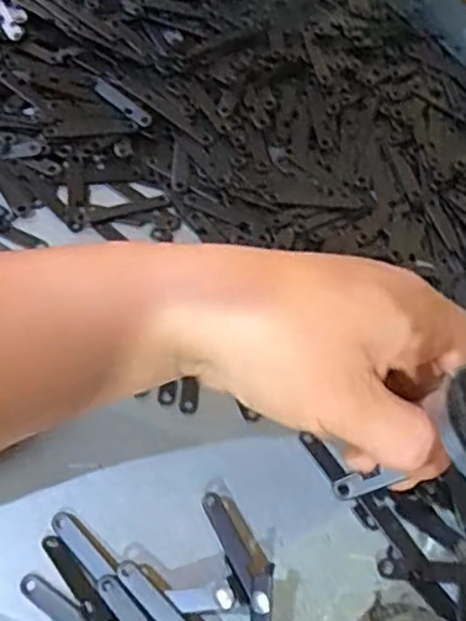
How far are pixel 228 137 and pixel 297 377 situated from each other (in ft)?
0.73

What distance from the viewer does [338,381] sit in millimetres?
213

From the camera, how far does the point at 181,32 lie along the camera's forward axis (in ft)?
1.41

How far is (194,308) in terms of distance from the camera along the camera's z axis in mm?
221

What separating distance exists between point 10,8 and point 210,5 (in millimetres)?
126

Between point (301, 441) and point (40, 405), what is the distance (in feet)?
0.40

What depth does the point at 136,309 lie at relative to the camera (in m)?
0.23

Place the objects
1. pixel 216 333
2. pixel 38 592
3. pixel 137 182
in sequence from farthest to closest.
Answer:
pixel 137 182 > pixel 38 592 > pixel 216 333

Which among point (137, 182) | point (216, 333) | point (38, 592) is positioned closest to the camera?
point (216, 333)

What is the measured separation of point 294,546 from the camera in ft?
0.95

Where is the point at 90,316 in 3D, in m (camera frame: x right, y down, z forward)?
(-0.047, 0.002, 0.231)

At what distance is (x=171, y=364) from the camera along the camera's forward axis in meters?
0.24

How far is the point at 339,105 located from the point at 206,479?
0.24 metres

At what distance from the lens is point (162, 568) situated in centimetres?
28.4

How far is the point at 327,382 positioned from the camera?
0.699 feet

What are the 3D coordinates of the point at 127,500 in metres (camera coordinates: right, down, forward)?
(-0.045, 0.081, 0.297)

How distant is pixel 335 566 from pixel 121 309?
0.476ft

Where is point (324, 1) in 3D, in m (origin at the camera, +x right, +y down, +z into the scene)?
(0.060, -0.200, 0.455)

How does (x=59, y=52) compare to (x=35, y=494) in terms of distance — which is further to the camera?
(x=59, y=52)

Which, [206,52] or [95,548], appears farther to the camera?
[206,52]

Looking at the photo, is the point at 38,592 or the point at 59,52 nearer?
the point at 38,592

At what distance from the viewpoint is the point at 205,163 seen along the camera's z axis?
1.290ft

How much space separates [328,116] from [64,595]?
29.8 centimetres
